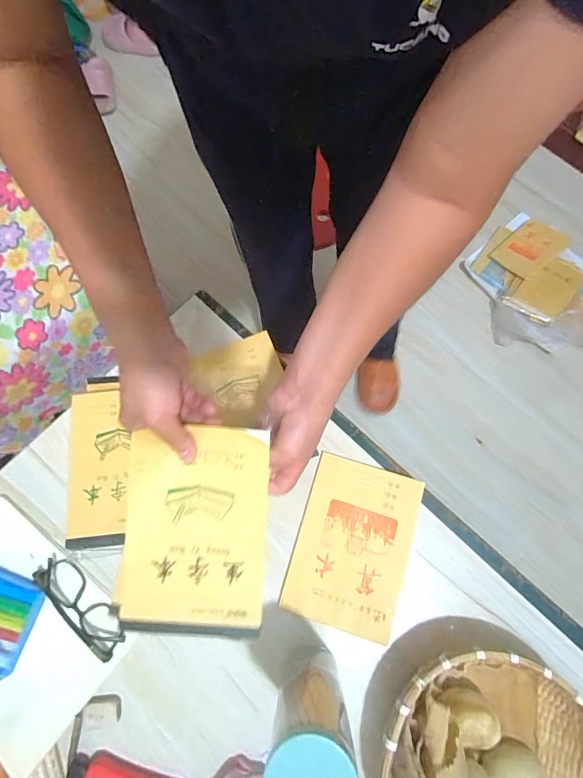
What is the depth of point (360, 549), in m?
0.478
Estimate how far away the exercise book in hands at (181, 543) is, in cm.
36.5
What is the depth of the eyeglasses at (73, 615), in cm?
46.8
